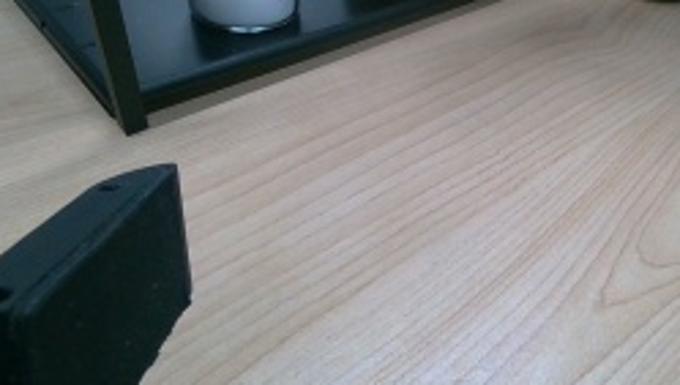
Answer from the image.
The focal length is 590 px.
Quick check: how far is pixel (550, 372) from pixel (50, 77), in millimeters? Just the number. 255
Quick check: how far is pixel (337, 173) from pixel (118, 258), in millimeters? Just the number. 168
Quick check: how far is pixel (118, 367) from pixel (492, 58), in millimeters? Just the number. 285
